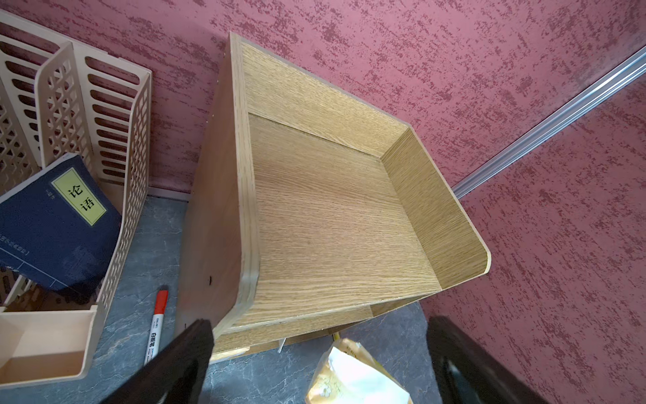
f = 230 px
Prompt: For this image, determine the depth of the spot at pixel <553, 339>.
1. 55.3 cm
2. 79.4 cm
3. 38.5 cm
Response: 1

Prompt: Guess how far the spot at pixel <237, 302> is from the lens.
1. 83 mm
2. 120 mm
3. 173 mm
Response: 2

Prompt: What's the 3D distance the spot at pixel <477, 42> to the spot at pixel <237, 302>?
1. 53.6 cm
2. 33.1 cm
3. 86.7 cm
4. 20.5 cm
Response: 1

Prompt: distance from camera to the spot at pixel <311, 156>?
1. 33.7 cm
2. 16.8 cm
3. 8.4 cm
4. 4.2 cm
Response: 1

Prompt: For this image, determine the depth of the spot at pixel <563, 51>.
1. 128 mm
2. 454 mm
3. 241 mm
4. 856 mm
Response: 2

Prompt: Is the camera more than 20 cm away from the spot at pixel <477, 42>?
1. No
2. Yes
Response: 2

